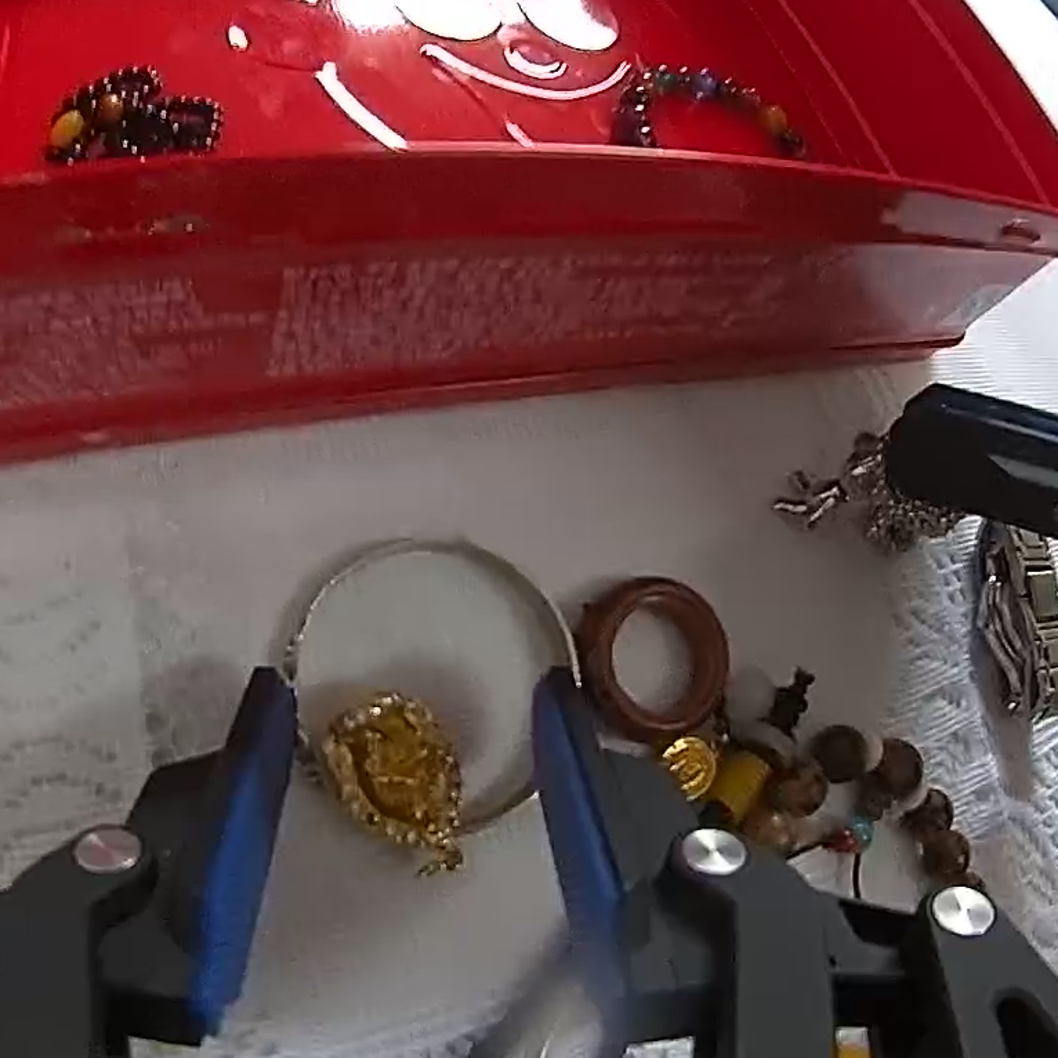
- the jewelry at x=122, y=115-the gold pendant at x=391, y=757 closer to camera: the gold pendant
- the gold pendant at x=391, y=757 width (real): 1.8cm
